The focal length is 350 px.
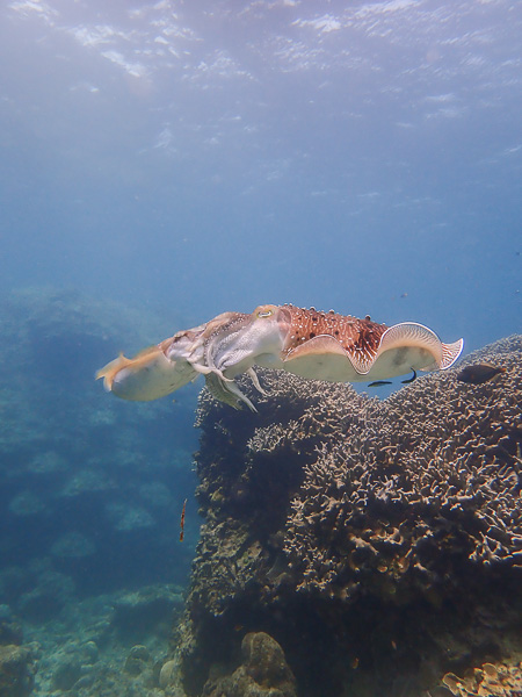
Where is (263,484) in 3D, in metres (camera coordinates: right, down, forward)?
(0.05, 2.52, 6.39)

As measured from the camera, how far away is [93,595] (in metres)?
13.2

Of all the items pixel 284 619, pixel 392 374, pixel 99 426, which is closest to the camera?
pixel 392 374

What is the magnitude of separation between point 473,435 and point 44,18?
38821mm

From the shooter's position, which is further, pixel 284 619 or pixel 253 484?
pixel 253 484

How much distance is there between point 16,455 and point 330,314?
18200 millimetres

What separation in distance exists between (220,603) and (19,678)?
7282 mm

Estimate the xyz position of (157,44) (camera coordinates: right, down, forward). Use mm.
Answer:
(-8207, -23981, 27328)

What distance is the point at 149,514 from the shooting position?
636 inches

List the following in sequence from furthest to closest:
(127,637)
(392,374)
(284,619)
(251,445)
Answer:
(127,637) > (251,445) > (284,619) > (392,374)

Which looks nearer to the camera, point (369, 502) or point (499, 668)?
point (499, 668)

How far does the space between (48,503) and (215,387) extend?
16.3 m

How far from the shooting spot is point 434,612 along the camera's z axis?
11.8 ft

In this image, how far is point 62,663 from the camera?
10.1m

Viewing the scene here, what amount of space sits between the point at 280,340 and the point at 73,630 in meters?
14.6

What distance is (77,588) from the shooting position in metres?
13.2

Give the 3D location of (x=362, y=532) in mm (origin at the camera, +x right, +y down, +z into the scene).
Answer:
(1208, 2188, 4113)

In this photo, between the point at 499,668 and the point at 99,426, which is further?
the point at 99,426

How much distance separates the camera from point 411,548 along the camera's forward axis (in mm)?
3736

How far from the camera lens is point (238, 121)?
122 feet

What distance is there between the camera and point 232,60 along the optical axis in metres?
27.9

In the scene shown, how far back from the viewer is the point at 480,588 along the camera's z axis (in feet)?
11.3

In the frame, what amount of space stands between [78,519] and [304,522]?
14406 mm
